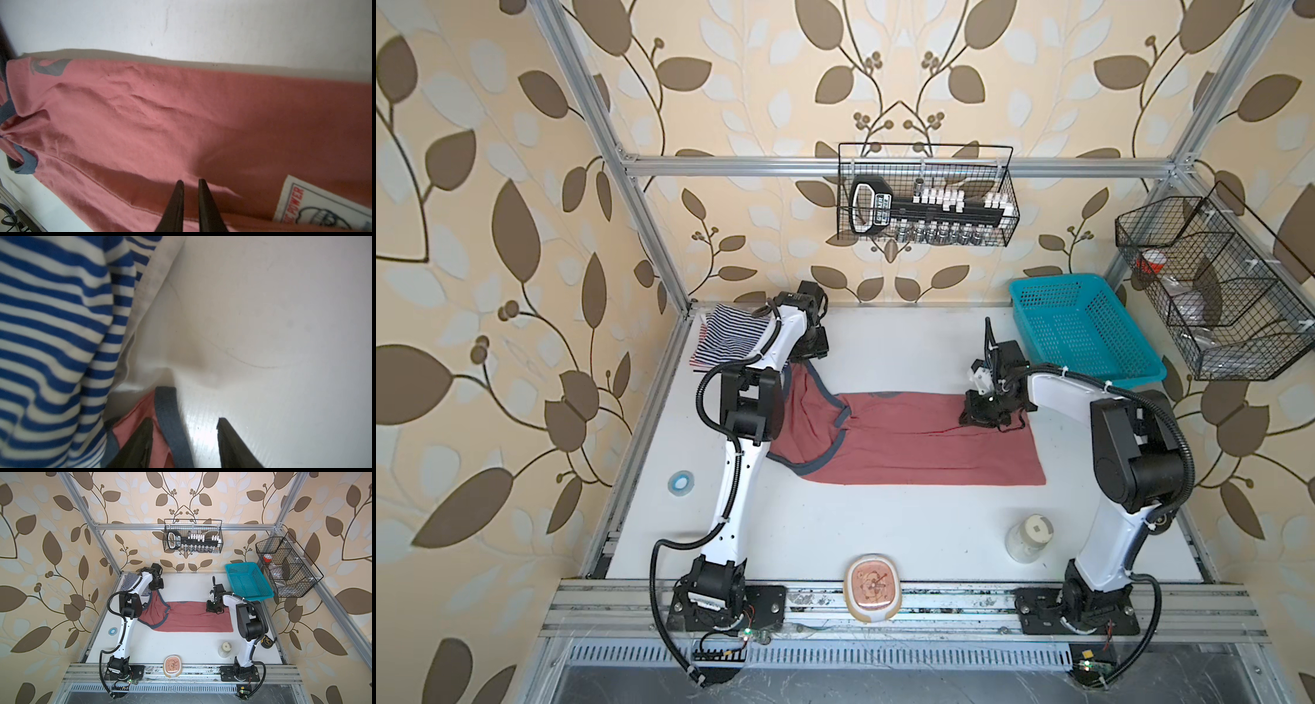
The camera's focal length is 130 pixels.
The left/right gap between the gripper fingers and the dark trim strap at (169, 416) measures 12 millimeters to the left.
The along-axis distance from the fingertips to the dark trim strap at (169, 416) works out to 11 millimeters.
